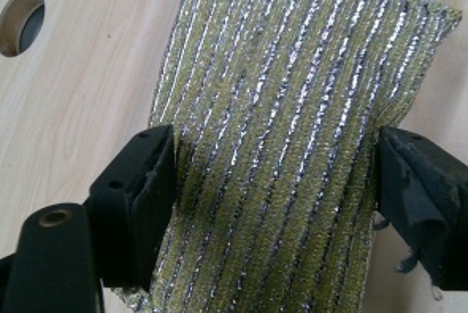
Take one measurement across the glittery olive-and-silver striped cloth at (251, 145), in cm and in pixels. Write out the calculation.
Physical size ≈ 6.5 cm
Opposite edges: (150, 114), (370, 183)
Size in pixels = √((370 - 150)² + (183 - 114)²) = 231 px
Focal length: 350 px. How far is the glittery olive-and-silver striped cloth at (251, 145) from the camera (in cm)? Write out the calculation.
Distance from the camera = focal length × physical size / size in pixels = 350 × 6.5 / 231 = 9.8 cm
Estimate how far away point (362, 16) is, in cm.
9.8
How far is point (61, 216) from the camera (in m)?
0.066
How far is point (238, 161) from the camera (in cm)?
8.9
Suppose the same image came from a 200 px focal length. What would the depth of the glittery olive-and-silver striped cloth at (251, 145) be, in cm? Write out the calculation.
Distance from the camera = focal length × physical size / size in pixels = 200 × 6.5 / 231 = 5.6 cm
